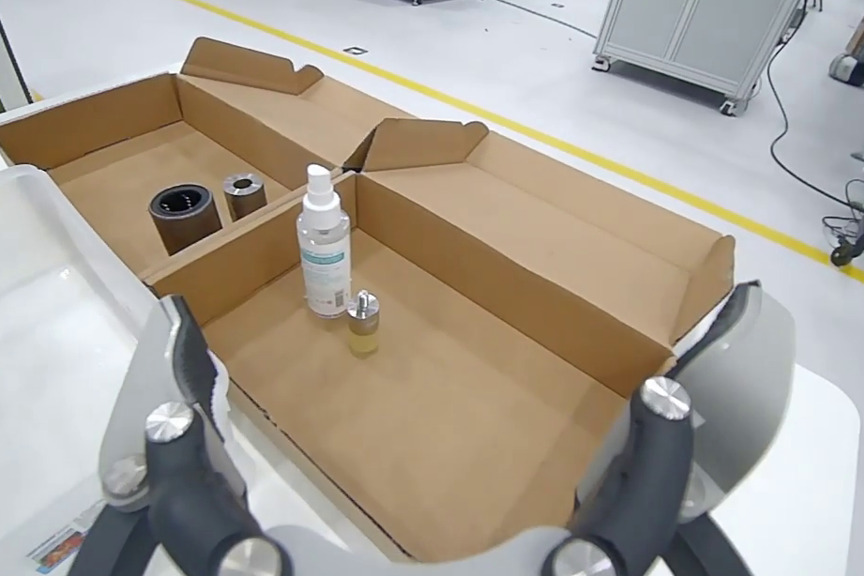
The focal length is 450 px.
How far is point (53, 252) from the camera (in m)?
0.405
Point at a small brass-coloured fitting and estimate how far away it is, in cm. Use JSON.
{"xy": [364, 327], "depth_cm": 35.6}
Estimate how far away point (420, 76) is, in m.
2.471
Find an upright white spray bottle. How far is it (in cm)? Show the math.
Location: (324, 249)
Edge pixels: (299, 242), (350, 240)
Span in the image = sqrt((350 - 299)**2 + (242 - 240)**2) = 51 px
Actual span ~ 3.9 cm
Depth = focal length * actual span / span in the image = 450 * 3.9 / 51 = 34.4 cm
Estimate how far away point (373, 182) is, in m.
0.439
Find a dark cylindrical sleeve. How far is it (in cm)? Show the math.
Location: (185, 219)
Edge pixels: (156, 227), (214, 201)
Span in the image = sqrt((214 - 156)**2 + (227 - 201)**2) = 64 px
Actual span ~ 5.0 cm
Depth = focal length * actual span / span in the image = 450 * 5.0 / 64 = 35.2 cm
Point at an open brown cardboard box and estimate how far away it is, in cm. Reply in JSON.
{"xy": [604, 316], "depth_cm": 34.5}
